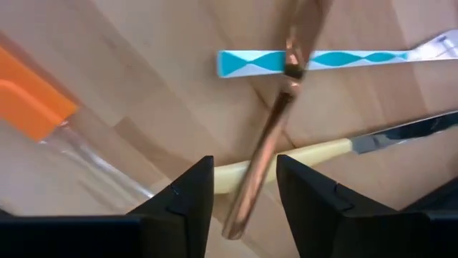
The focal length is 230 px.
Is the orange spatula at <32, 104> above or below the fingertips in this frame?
above
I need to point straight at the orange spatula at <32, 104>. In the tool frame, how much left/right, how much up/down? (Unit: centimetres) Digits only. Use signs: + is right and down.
-11.6, -2.4
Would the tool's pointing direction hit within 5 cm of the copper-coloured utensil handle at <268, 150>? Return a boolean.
true
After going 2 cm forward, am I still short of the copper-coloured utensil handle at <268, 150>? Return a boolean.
true
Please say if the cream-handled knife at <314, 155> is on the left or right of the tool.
right
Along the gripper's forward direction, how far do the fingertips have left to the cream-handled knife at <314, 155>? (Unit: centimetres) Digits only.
4.9
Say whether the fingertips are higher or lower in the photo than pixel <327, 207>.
higher
